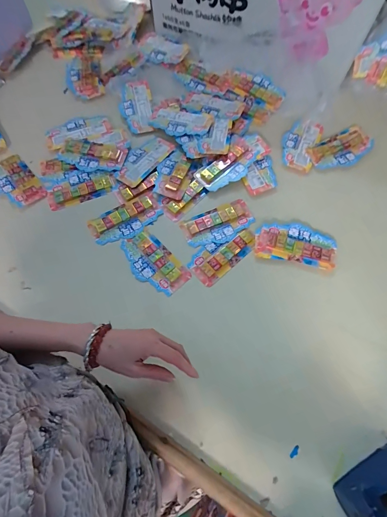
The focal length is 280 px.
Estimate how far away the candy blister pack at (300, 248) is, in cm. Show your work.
Opposite edges: (255, 235), (336, 250)
Actual span ≈ 15.9 cm
Span in the image = sqrt((336 - 255)^2 + (250 - 235)^2) = 82 px
Depth = focal length * actual span / span in the image = 280 * 15.9 / 82 = 54.3 cm
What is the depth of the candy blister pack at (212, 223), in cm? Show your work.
Opposite edges: (187, 240), (250, 213)
Actual span ≈ 13.9 cm
Span in the image = sqrt((250 - 187)^2 + (240 - 213)^2) = 69 px
Depth = focal length * actual span / span in the image = 280 * 13.9 / 69 = 56.4 cm
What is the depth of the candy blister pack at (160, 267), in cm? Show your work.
Opposite edges: (125, 240), (176, 290)
Actual span ≈ 13.7 cm
Span in the image = sqrt((176 - 125)^2 + (290 - 240)^2) = 71 px
Depth = focal length * actual span / span in the image = 280 * 13.7 / 71 = 54.0 cm
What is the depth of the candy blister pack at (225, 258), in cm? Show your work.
Opposite edges: (197, 277), (250, 230)
Actual span ≈ 13.7 cm
Span in the image = sqrt((250 - 197)^2 + (277 - 230)^2) = 71 px
Depth = focal length * actual span / span in the image = 280 * 13.7 / 71 = 54.0 cm
